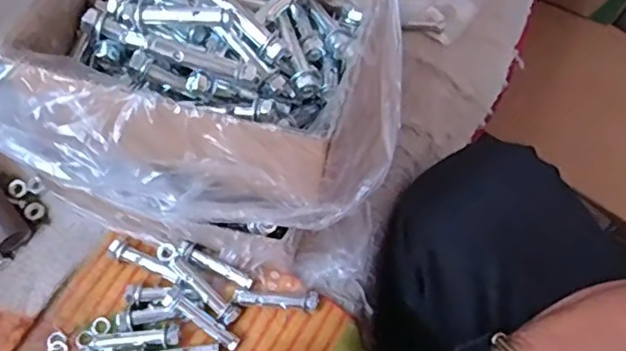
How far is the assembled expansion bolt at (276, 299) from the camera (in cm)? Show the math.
Edge pixels: (232, 299), (320, 302)
Actual size ≈ 5.9 cm
Size in the image = √((320 − 232)² + (302 − 299)²) = 88 px
Focal length ≈ 600 px
Depth = focal length × actual size ÷ size in the image = 600 × 5.9 ÷ 88 = 40.2 cm
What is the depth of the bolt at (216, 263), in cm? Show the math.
Edge pixels: (180, 247), (253, 284)
Actual size ≈ 5.6 cm
Size in the image = √((253 − 180)² + (284 − 247)²) = 82 px
Depth = focal length × actual size ÷ size in the image = 600 × 5.6 ÷ 82 = 41.0 cm
